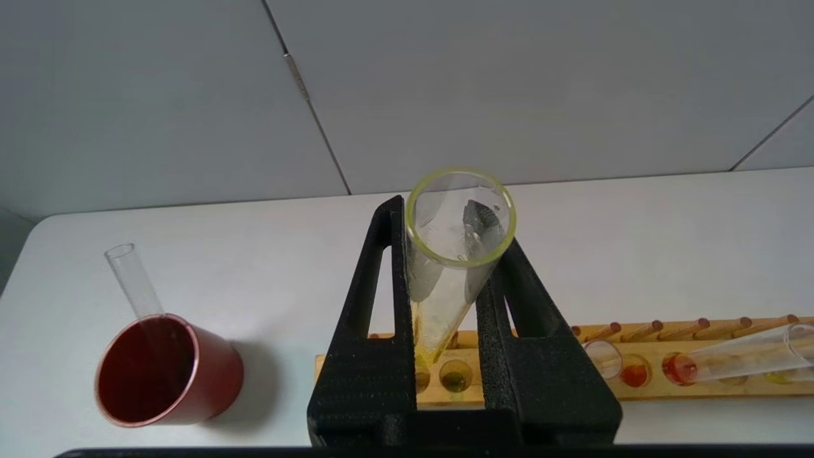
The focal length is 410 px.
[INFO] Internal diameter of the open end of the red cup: 0.076 m
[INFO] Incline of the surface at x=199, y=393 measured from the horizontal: 87°
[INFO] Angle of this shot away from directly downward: 27°
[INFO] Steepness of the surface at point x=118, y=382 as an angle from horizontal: 83°
